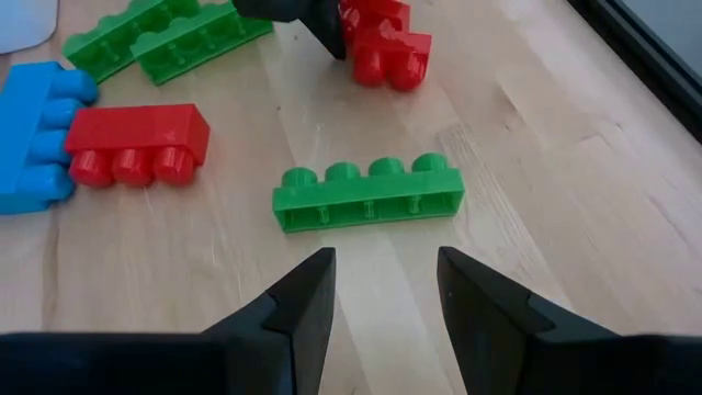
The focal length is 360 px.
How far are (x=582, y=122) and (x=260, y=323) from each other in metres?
0.31

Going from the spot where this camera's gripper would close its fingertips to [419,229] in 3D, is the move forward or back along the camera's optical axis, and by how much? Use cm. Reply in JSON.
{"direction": "forward", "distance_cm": 14.4}

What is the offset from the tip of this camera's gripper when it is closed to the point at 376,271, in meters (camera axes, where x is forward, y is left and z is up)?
(0.133, -0.006, -0.031)

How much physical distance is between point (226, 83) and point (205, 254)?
0.16 meters

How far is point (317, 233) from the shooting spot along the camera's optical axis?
0.841ft

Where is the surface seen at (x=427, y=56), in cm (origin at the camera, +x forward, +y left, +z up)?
(28.9, -6.1, 11.6)

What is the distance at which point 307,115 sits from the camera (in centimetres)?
30.2

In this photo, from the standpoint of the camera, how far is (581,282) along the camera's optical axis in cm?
23.5

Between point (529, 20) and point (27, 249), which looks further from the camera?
point (529, 20)

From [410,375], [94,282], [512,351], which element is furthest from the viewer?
[94,282]

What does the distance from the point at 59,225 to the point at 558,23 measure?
46.5 centimetres

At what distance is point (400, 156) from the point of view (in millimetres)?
280

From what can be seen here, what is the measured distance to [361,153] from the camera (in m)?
0.28

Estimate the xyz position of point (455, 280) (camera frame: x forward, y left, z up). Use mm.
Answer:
(89, -26, -20)

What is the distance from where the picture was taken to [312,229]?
0.842 ft

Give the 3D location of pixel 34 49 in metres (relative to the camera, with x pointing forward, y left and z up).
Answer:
(0.353, 0.320, 0.150)

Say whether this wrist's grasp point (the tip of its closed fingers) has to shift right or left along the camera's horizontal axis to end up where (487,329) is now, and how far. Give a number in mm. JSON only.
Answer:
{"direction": "right", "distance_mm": 17}

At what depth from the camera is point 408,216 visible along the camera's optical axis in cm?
25.3

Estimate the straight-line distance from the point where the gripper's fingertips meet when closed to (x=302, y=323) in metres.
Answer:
0.05

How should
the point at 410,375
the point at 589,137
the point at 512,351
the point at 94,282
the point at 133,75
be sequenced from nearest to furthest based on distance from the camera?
1. the point at 512,351
2. the point at 410,375
3. the point at 94,282
4. the point at 589,137
5. the point at 133,75

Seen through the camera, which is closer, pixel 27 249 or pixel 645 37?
pixel 27 249

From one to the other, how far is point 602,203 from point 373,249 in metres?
0.17

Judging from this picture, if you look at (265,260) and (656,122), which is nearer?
(265,260)

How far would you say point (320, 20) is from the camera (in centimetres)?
27.6

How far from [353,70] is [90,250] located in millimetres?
256

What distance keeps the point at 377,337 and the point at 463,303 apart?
155mm

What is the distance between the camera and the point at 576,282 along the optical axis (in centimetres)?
23.6
